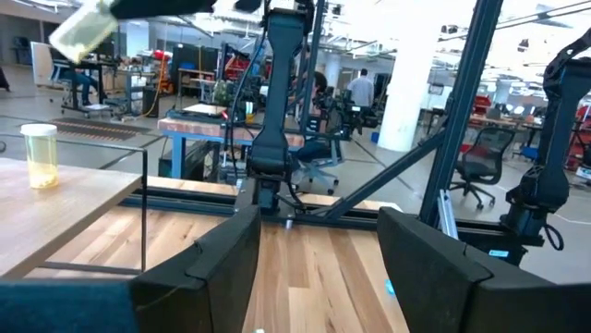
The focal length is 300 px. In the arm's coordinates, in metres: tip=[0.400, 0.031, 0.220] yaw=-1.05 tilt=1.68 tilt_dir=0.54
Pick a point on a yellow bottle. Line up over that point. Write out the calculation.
Yellow bottle: at (40, 133)
Where the gripper would land: below the picture
Gap right in the picture ≈ -0.263 m
Gap up in the picture ≈ 0.188 m
Picture right, in the arm's axes = (cos(yaw), sin(yaw)) = (cos(-1.05), sin(-1.05)) = (0.498, -0.867)
Picture up, in the arm's axes = (-sin(yaw), cos(yaw)) = (0.867, 0.498)
Move = gap right * picture right + gap up * picture up = -0.263 * (0.498, -0.867) + 0.188 * (0.867, 0.498) = (0.032, 0.322) m
New position = tip + move = (0.400, 0.031) + (0.032, 0.322) = (0.432, 0.353) m
Distance to move = sqrt(0.032^2 + 0.322^2) = 0.324 m
Lined up already (within 0.02 m)? 0.324 >= 0.02, so no
